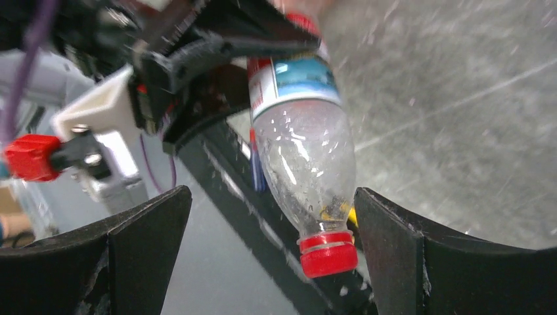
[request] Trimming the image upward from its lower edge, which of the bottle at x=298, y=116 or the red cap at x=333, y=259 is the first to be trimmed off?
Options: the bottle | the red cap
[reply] the red cap
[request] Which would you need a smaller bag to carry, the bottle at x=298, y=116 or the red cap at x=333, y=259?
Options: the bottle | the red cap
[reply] the red cap
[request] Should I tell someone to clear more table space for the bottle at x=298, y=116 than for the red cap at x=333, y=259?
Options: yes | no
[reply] yes
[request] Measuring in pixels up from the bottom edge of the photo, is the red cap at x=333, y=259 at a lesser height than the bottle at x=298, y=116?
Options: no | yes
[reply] yes
